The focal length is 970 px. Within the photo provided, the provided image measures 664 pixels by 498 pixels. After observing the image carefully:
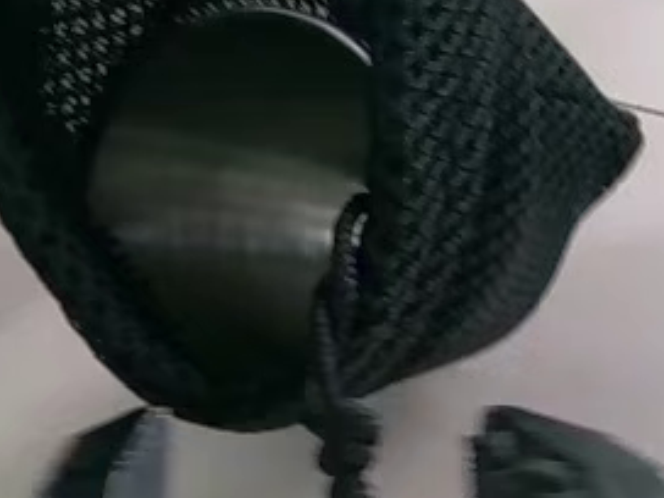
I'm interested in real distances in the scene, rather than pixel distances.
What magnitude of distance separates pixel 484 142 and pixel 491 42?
1.3 centimetres

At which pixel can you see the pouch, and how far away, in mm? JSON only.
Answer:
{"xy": [484, 120], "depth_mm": 126}

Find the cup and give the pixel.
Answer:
(228, 196)

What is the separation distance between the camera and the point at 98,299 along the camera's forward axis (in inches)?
5.20

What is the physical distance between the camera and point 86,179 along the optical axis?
14.1 cm

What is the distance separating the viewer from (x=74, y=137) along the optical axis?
0.458 feet

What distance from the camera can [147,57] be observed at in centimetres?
14.8

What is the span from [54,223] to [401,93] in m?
0.051

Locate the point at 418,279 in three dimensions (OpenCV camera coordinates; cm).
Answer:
(1.0, 0.4, 12.1)

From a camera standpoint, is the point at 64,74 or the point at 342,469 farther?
the point at 64,74

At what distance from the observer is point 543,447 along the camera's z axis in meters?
0.087

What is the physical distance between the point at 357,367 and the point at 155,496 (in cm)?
4.1

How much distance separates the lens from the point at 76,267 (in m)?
0.133

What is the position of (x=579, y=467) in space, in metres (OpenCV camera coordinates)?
(0.021, 0.019, 0.083)

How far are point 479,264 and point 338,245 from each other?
2.0 centimetres

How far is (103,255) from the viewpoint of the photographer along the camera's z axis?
0.135 metres

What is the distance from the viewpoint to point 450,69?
12.3cm
